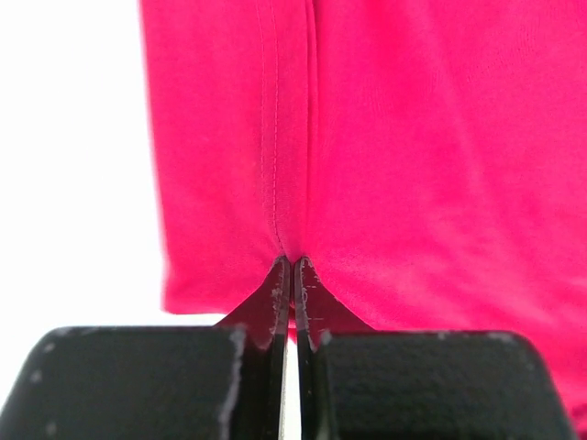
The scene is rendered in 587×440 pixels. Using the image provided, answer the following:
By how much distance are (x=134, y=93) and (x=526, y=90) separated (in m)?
0.19

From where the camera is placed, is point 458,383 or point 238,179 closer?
point 458,383

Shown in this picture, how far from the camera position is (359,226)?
0.17m

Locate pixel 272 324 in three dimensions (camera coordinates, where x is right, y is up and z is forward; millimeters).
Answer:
(-5, -25, 79)

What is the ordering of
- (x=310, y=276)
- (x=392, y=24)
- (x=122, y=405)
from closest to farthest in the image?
(x=122, y=405), (x=310, y=276), (x=392, y=24)

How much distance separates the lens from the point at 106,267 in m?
0.21

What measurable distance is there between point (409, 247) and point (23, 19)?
0.22m

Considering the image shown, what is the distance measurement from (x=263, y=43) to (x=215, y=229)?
0.09 m

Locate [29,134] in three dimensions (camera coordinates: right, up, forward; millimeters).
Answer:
(-145, 43, 193)

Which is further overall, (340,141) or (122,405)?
(340,141)

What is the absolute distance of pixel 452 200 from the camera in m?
0.17

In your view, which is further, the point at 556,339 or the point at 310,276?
the point at 556,339

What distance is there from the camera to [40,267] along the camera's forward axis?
0.704 feet

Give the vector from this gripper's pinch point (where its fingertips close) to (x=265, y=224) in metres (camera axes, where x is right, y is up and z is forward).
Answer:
(-0.013, 0.013, 0.021)

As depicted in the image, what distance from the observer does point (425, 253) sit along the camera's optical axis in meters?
0.17

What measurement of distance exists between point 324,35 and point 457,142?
76 mm

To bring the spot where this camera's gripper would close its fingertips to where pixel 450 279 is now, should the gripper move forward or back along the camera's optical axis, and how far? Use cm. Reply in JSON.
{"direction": "forward", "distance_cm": 2.9}

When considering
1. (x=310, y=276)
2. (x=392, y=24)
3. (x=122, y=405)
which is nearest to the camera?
(x=122, y=405)

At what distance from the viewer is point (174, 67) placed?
6.41 inches

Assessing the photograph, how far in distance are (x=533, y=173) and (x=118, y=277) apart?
229 millimetres

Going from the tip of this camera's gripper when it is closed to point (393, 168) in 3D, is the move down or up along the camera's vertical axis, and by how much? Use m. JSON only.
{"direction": "up", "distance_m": 0.039}

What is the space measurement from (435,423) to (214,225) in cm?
15.7

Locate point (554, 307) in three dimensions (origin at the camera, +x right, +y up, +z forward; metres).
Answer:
(0.131, -0.048, 0.182)

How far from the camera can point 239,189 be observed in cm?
17.1

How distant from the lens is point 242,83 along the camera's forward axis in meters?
0.16

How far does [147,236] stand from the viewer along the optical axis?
20.4 cm

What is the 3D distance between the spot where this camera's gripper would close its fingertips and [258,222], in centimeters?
3.1
